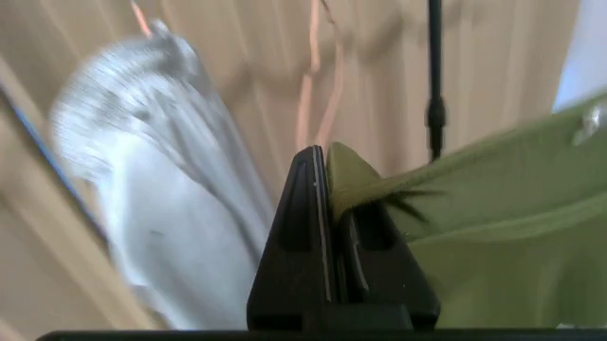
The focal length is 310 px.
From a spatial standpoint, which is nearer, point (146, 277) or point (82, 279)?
point (146, 277)

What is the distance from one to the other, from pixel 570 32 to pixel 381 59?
1.952 ft

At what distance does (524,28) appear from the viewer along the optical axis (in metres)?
0.81

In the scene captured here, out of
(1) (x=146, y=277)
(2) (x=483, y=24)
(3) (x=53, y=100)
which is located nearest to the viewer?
(1) (x=146, y=277)

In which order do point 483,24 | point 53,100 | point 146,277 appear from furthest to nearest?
1. point 483,24
2. point 53,100
3. point 146,277

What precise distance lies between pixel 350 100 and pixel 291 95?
14.2 cm

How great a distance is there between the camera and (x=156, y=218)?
20.3cm

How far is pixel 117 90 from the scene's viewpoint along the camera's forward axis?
0.715 ft

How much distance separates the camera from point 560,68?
35.74 inches

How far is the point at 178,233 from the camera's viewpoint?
21.7 cm

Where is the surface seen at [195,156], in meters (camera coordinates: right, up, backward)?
(-0.087, 0.010, -0.259)

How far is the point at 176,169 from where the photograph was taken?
22.0cm

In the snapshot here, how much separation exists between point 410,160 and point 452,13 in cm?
36.2

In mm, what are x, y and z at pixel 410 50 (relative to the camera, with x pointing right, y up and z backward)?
(250, 268, -706)

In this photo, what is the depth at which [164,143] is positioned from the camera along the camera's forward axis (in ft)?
0.73

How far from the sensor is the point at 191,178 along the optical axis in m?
0.23

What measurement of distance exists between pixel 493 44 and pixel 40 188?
40.58 inches

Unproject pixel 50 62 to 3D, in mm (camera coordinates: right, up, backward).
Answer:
(-375, 159, -464)

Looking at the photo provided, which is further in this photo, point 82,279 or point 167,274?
point 82,279

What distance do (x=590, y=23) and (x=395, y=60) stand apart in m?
0.57

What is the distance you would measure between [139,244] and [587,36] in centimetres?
114.1

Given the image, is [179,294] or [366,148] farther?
[366,148]

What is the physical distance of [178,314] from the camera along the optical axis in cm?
22.0
